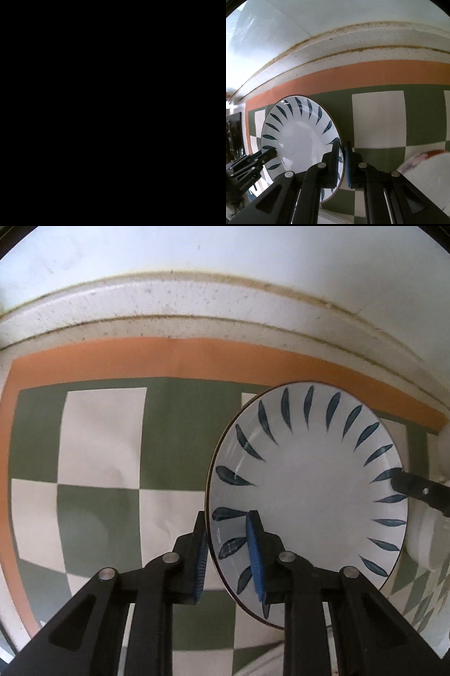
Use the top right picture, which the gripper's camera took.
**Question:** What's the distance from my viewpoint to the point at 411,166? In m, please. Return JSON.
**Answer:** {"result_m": 0.114}

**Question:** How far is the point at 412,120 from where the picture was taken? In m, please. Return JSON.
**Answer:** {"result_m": 0.121}

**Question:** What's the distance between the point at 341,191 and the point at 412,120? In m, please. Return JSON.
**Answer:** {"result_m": 0.165}

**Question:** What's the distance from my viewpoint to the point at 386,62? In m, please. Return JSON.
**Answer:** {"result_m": 0.135}

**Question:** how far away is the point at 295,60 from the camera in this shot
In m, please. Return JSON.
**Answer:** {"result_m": 0.169}

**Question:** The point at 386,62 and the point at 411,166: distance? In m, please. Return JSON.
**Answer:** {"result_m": 0.159}

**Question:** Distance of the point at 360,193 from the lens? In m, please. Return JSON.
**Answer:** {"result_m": 0.139}

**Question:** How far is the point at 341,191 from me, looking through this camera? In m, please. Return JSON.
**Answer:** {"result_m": 0.152}

